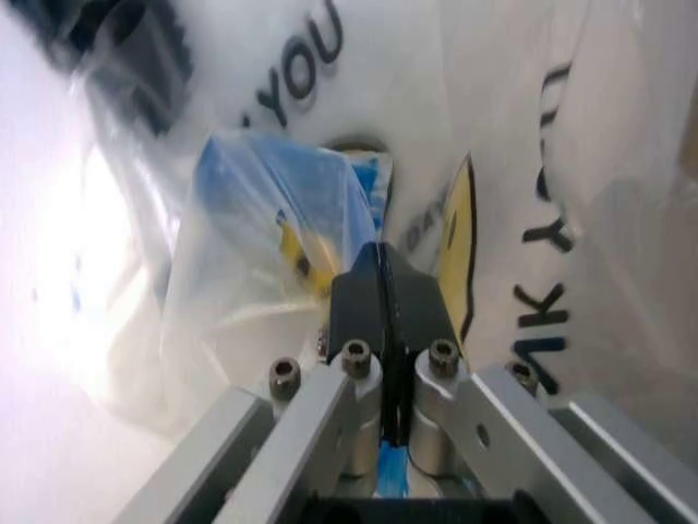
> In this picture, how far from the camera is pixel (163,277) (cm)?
The depth is 20.7 centimetres.
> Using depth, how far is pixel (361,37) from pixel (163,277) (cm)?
They're about 16.7 centimetres apart.
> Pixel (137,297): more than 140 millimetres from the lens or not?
yes
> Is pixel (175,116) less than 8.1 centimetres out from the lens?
no
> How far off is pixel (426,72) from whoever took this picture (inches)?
10.1 inches, roughly.
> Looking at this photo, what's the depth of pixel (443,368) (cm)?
Depth: 8.8 centimetres.
